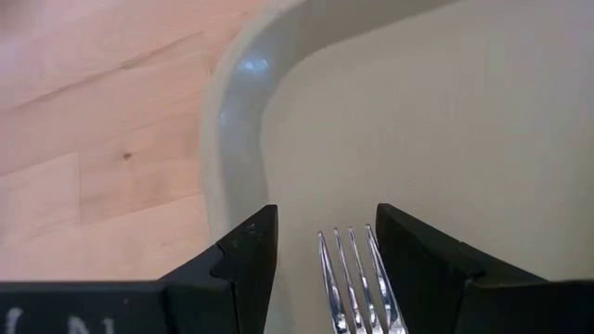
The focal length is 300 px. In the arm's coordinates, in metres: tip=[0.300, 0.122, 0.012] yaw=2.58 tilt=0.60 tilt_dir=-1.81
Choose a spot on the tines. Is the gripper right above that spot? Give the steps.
Tines: at (365, 289)
Where the gripper would land: (332, 223)
Error right in the image ≈ 0.012 m
Error up in the image ≈ -0.025 m
Image right, in the arm's axes = (cos(yaw), sin(yaw)) = (cos(2.58), sin(2.58)) = (-0.846, 0.533)
Image up, in the arm's axes = (-sin(yaw), cos(yaw)) = (-0.533, -0.846)
Move = error right * image right + error up * image up = 0.012 * (-0.846, 0.533) + (-0.025) * (-0.533, -0.846) = (0.003, 0.028) m
New position = tip + move = (0.300, 0.122) + (0.003, 0.028) = (0.303, 0.150) m
Distance to move = sqrt(0.003^2 + 0.028^2) = 0.028 m
Lined up (within 0.02 m)? 0.028 >= 0.02, so no
